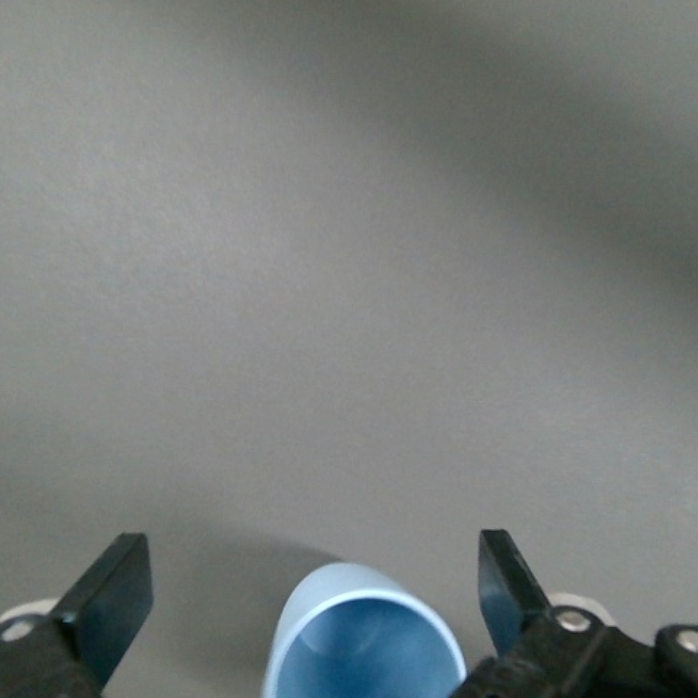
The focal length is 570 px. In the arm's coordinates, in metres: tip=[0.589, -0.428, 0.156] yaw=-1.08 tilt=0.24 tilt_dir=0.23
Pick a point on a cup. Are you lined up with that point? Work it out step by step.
Cup: pixel (365, 646)
Going straight down, the gripper lands at: (317, 505)
Gap right in the picture ≈ 0.025 m
Gap up in the picture ≈ -0.076 m
Picture right, in the arm's axes = (cos(yaw), sin(yaw)) = (cos(-1.08), sin(-1.08)) = (0.471, -0.882)
Picture up, in the arm's axes = (-sin(yaw), cos(yaw)) = (0.882, 0.471)
Move = gap right × picture right + gap up × picture up = 0.025 × (0.471, -0.882) + (-0.076) × (0.882, 0.471) = (-0.055, -0.058) m
Target = tip + move = (0.589, -0.428) + (-0.055, -0.058) = (0.534, -0.486) m
Distance to move = √((-0.055)² + (-0.058)²) = 0.080 m
Lined up (within 0.02 m)? 0.080 ≥ 0.02, so no
